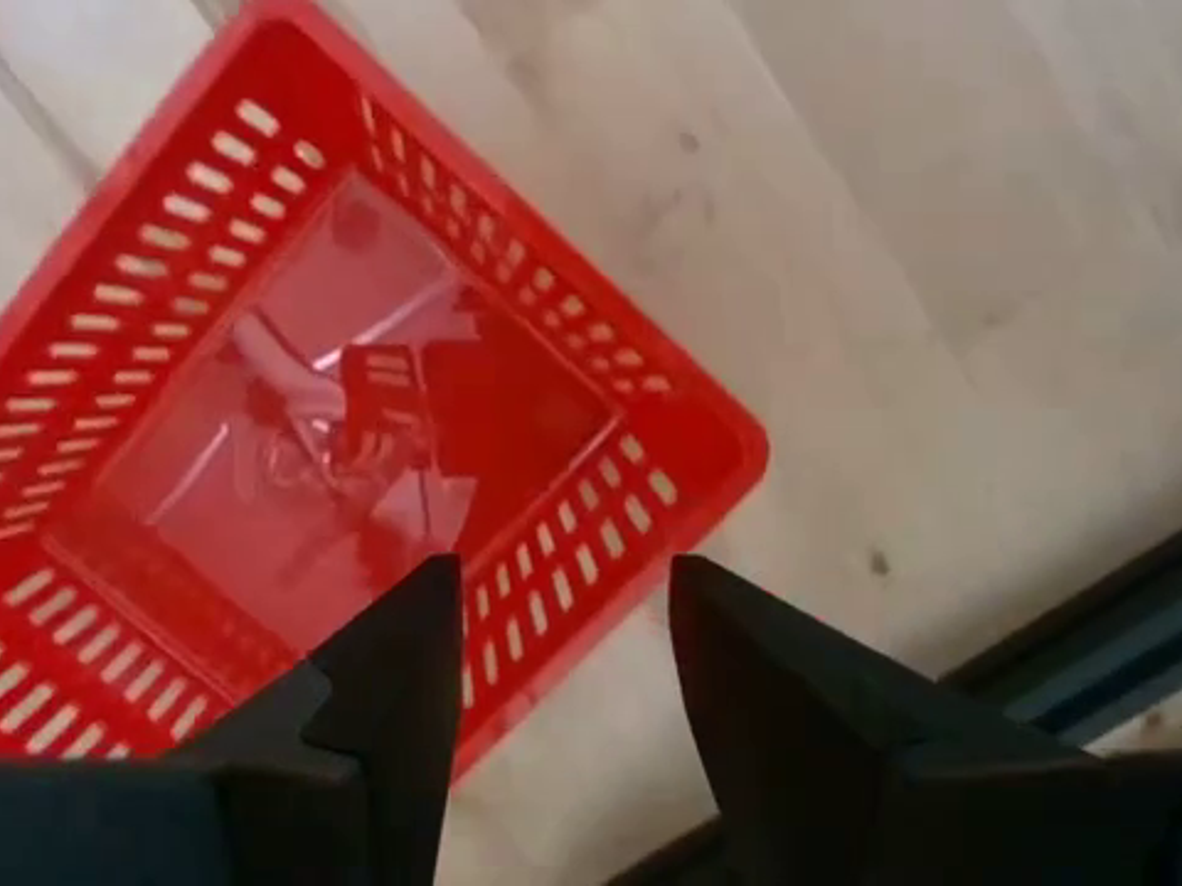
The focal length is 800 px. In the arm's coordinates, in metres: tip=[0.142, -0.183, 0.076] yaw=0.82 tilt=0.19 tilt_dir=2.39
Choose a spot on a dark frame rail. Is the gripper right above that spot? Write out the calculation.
Dark frame rail: pixel (1156, 643)
Spot straight below the gripper: (539, 471)
Error right in the picture: about 0.144 m
Error up in the picture: about -0.039 m
Picture right, in the arm's axes = (cos(yaw), sin(yaw)) = (cos(0.82), sin(0.82)) = (0.682, 0.731)
Picture up, in the arm's axes = (-sin(yaw), cos(yaw)) = (-0.731, 0.682)
Move = error right * picture right + error up * picture up = 0.144 * (0.682, 0.731) + (-0.039) * (-0.731, 0.682) = (0.127, 0.079) m
Target = tip + move = (0.142, -0.183) + (0.127, 0.079) = (0.269, -0.104) m
Length of the move = sqrt(0.127^2 + 0.079^2) = 0.150 m
Lined up (within 0.02 m)? 0.150 >= 0.02, so no
